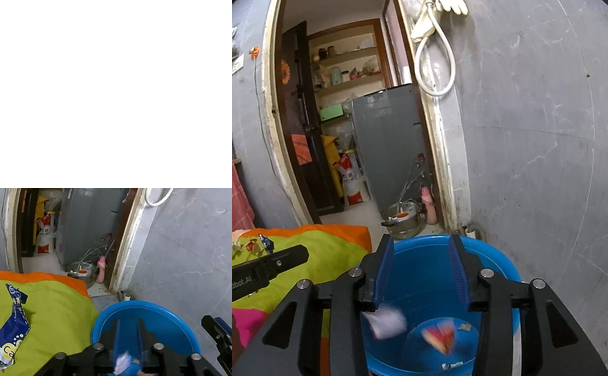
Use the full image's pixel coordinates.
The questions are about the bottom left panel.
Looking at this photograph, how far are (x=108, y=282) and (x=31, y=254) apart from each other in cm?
100.2

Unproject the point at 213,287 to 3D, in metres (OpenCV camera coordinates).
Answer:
(0.436, 0.016, 0.438)

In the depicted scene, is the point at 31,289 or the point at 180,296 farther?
the point at 180,296

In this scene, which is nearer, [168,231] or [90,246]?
[168,231]

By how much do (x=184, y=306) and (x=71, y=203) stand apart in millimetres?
1023

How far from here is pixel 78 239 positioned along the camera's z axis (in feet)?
3.181

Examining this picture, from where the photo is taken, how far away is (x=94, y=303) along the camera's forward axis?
0.877m

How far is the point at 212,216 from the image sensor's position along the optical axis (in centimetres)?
39.3

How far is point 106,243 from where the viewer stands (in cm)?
105.7

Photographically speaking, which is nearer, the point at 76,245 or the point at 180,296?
the point at 180,296

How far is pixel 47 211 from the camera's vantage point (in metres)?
1.167

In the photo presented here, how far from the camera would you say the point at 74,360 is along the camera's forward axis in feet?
0.219

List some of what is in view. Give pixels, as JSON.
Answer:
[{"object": "long blue snack packet", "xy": [12, 328]}]

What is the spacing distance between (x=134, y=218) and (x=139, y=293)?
532 millimetres

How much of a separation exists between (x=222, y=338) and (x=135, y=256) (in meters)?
0.816

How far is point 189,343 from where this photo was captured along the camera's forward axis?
260mm

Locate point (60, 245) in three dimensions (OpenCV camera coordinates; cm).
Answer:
(-53.5, -35.3, 108.2)

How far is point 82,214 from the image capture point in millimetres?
858
